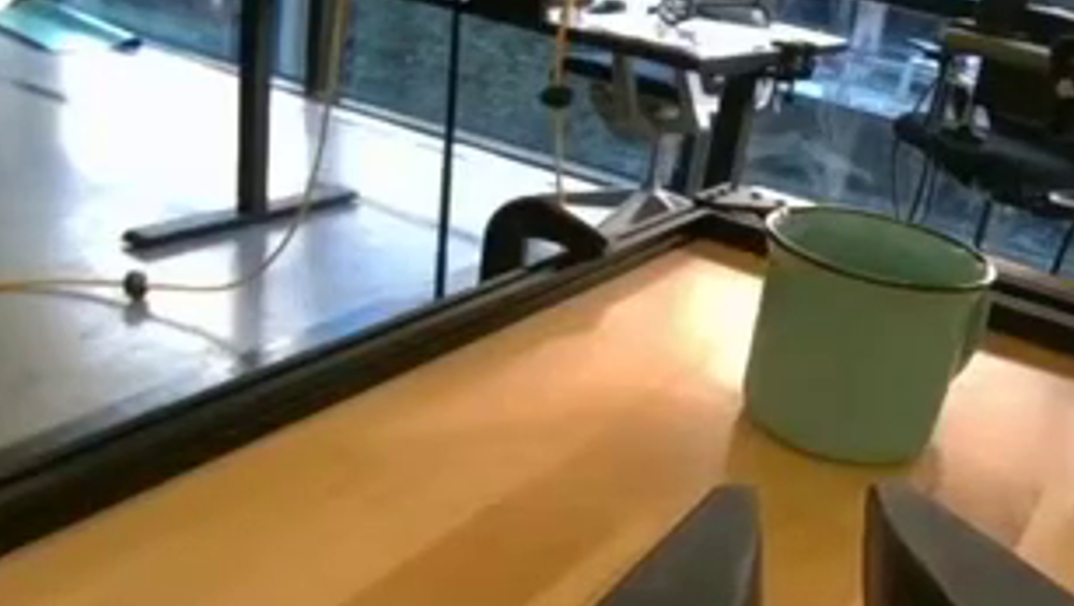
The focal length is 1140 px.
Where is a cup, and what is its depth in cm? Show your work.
Position in the image: (872, 288)
Edge pixels: (758, 321), (972, 356)
Apparent size = sqrt((972 - 758)^2 + (356 - 321)^2) = 217 px
Physical size: about 10.4 cm
Distance from the camera = focal length * physical size / apparent size = 1140 * 10.4 / 217 = 54.6 cm
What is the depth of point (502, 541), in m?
0.43
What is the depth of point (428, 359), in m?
0.57
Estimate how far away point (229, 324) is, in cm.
257.2
